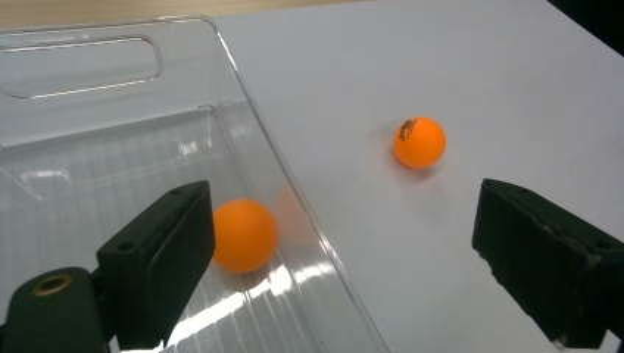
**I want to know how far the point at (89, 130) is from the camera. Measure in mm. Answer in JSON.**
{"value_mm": 223}

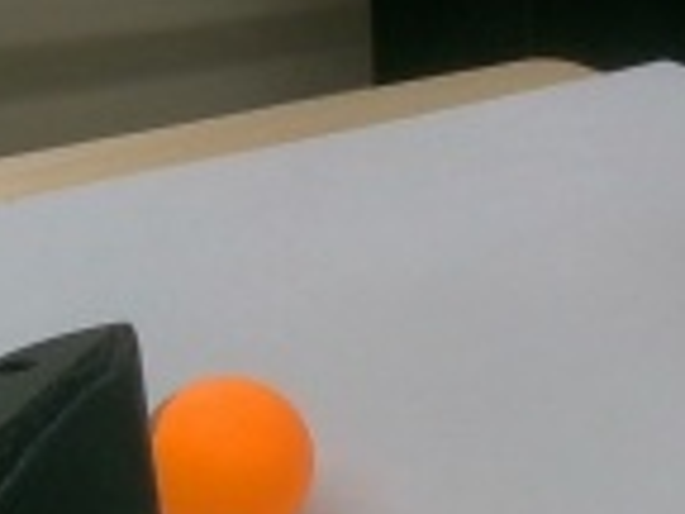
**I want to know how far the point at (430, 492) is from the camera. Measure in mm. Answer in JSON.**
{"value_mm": 266}

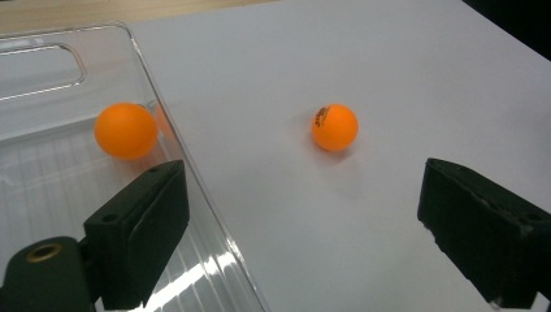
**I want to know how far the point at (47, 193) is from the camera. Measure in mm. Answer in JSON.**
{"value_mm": 189}

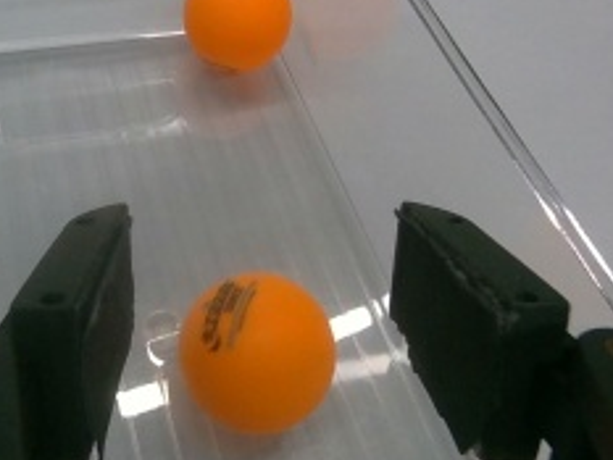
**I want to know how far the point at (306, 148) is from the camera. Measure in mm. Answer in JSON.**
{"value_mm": 219}

